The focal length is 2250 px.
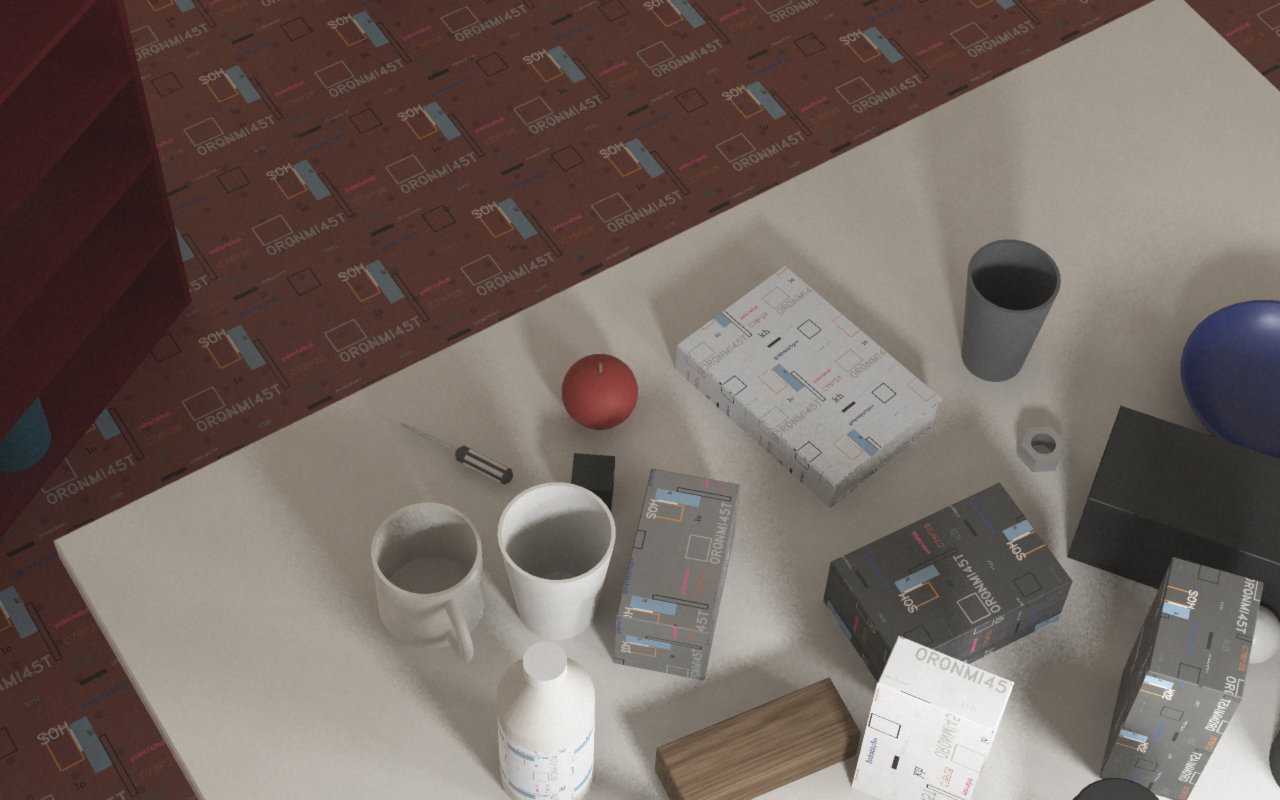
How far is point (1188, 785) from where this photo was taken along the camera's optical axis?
1.645 metres

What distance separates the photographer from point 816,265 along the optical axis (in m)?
1.944

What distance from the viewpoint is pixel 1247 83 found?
207.8 cm

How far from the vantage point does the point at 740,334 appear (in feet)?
6.096

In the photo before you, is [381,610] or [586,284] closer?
[381,610]

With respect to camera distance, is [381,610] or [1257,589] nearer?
[1257,589]

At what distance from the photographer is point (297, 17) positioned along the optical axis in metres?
3.047

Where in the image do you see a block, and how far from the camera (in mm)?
(595, 475), 1778 mm

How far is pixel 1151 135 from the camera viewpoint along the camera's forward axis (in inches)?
80.27

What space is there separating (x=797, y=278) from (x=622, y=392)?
19.6cm

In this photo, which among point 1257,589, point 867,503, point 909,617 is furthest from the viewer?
point 867,503

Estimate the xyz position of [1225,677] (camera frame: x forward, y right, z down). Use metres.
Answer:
(1.535, 0.399, 0.189)

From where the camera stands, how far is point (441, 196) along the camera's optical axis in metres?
2.878

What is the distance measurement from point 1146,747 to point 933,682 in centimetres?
19.5

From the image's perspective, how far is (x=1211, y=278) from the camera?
1.948 m

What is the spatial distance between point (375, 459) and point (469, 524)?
0.159m

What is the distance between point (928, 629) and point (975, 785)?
0.132 metres

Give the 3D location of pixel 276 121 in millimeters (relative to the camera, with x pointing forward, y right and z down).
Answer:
(2941, -475, -364)
